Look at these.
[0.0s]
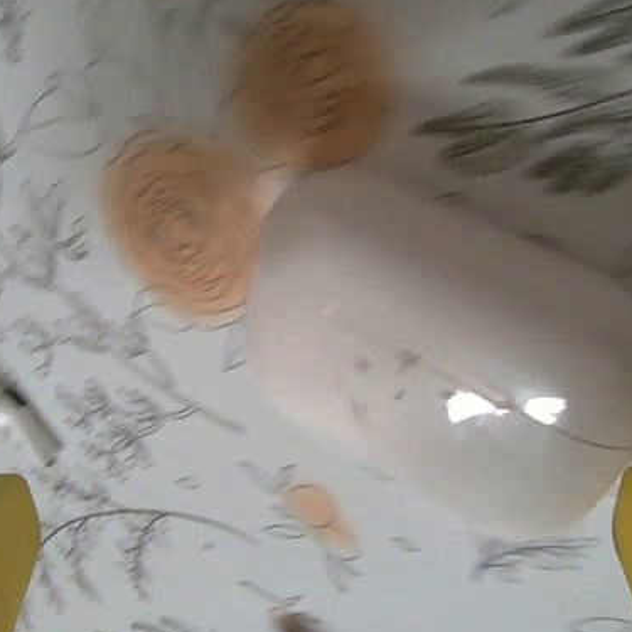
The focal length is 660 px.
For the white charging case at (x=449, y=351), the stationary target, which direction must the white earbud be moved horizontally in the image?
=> Right.
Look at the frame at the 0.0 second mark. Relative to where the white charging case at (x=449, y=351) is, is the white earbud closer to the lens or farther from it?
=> Farther.
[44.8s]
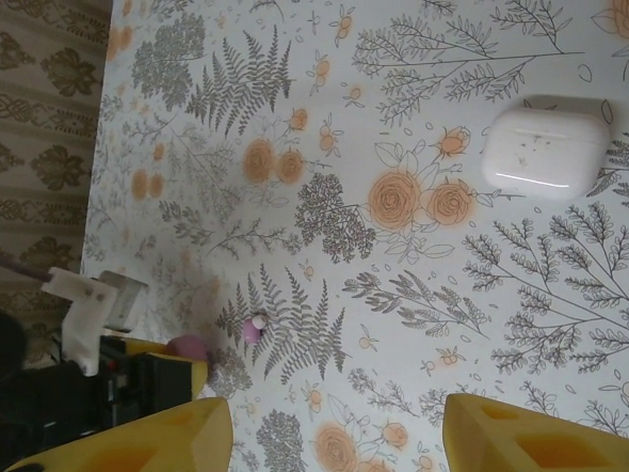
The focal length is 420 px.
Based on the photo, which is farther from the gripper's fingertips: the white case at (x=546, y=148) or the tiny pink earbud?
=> The tiny pink earbud.
